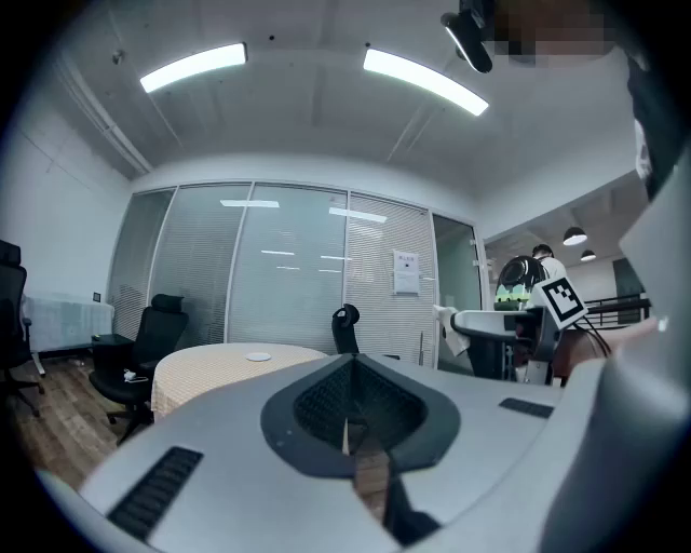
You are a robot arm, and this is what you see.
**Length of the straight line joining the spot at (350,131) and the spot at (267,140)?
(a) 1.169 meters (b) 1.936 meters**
a

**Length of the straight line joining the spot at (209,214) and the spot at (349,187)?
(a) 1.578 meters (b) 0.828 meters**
a

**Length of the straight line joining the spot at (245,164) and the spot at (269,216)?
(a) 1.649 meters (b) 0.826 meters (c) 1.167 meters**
b

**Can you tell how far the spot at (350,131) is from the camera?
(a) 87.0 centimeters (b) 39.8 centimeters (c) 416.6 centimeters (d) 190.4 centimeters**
d

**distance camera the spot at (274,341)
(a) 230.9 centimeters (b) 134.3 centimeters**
b

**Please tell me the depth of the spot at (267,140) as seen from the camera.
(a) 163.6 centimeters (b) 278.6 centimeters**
a

